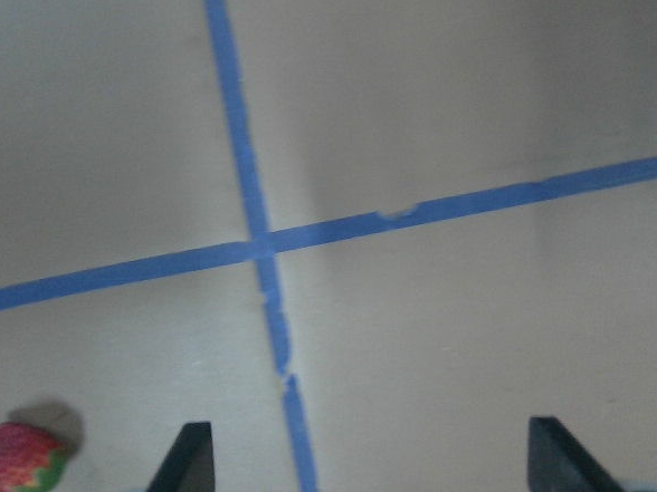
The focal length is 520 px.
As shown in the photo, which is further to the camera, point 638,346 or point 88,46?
point 638,346

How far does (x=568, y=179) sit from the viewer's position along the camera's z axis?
23.0 centimetres

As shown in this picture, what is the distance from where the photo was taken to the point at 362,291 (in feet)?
0.781

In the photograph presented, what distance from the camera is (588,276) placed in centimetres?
23.8

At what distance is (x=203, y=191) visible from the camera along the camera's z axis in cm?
22.9

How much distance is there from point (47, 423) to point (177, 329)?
0.264 feet

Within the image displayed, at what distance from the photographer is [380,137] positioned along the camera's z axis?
0.225m

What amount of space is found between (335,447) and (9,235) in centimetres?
18.0

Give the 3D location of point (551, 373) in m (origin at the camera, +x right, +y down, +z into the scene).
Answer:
(0.106, 0.061, 0.247)

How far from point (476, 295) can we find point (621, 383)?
0.278ft

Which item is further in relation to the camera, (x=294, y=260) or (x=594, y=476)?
(x=294, y=260)

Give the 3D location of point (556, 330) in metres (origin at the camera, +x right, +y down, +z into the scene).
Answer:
(0.107, 0.040, 0.243)

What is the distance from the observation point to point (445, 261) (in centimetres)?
23.6

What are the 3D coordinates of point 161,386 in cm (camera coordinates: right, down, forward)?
(-7.9, 6.7, 24.5)

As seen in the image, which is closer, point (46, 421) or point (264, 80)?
point (264, 80)

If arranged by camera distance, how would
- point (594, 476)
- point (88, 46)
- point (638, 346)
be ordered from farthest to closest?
1. point (638, 346)
2. point (88, 46)
3. point (594, 476)

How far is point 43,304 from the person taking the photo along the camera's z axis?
23.7 centimetres

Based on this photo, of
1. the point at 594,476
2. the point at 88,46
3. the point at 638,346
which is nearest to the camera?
the point at 594,476

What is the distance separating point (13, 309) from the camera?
23.8 cm

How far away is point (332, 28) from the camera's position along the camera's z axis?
0.217 m

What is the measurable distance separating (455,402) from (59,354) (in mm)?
188

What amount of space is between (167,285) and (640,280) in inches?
8.56

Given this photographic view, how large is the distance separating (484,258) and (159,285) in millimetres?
148
